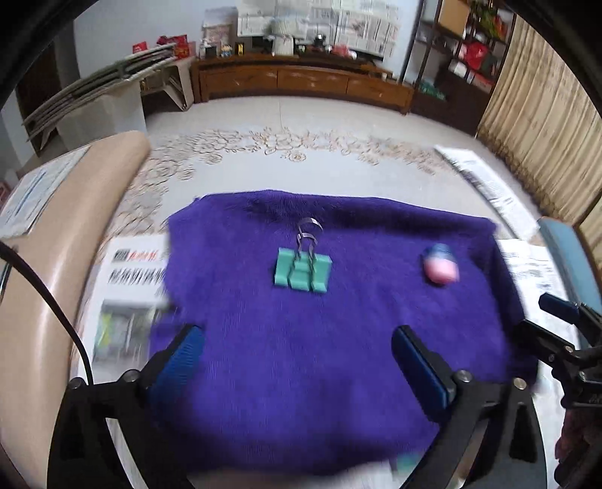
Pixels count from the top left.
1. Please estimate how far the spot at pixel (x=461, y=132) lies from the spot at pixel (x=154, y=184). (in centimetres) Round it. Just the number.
286
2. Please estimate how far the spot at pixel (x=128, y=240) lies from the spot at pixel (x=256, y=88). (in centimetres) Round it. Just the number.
180
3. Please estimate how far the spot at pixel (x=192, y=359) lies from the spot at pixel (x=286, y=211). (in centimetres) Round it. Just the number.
14
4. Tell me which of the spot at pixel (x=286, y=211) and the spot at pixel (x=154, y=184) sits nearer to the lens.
spot at pixel (x=286, y=211)
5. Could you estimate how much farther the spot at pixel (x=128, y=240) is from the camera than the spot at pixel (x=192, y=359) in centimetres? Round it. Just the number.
10
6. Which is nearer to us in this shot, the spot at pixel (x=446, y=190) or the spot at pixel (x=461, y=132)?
spot at pixel (x=446, y=190)
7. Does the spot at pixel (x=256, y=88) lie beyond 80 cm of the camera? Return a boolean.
True
